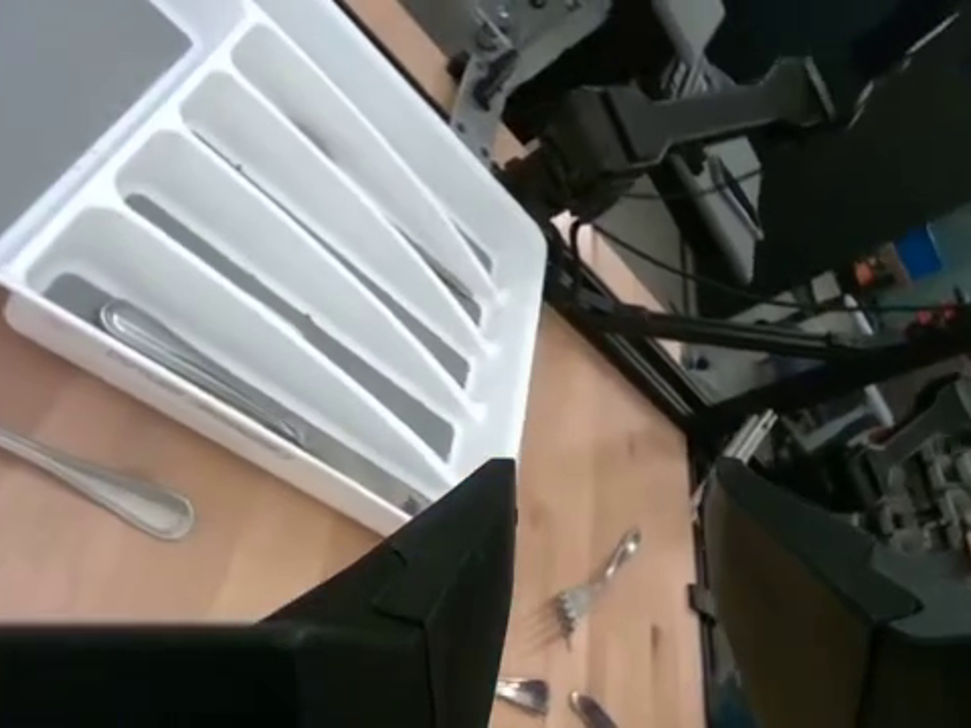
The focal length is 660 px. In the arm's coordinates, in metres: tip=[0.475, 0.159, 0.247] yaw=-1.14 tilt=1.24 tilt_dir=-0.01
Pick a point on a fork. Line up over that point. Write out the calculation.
Fork: pixel (591, 589)
Spot straight below the gripper: (54, 696)
Error right in the image ≈ 0.332 m
Error up in the image ≈ 0.135 m
Image right, in the arm's axes = (cos(yaw), sin(yaw)) = (cos(-1.14), sin(-1.14)) = (0.418, -0.909)
Image up, in the arm's axes = (-sin(yaw), cos(yaw)) = (0.909, 0.418)
Move = error right × image right + error up × image up = 0.332 × (0.418, -0.909) + 0.135 × (0.909, 0.418) = (0.261, -0.245) m
Target = tip + move = (0.475, 0.159) + (0.261, -0.245) = (0.736, -0.086) m
Distance to move = √(0.261² + (-0.245)²) = 0.358 m
Lined up to begin with (within 0.02 m)? 0.358 ≥ 0.02, so no
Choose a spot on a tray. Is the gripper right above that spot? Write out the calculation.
Tray: pixel (29, 263)
Spot straight below the gripper: (54, 696)
Error right in the image ≈ -0.081 m
Error up in the image ≈ 0.122 m
Image right, in the arm's axes = (cos(yaw), sin(yaw)) = (cos(-1.14), sin(-1.14)) = (0.418, -0.909)
Image up, in the arm's axes = (-sin(yaw), cos(yaw)) = (0.909, 0.418)
Move = error right × image right + error up × image up = -0.081 × (0.418, -0.909) + 0.122 × (0.909, 0.418) = (0.077, 0.125) m
Target = tip + move = (0.475, 0.159) + (0.077, 0.125) = (0.552, 0.284) m
Distance to move = √(0.077² + 0.125²) = 0.147 m
Lined up (within 0.02 m)? 0.147 ≥ 0.02, so no
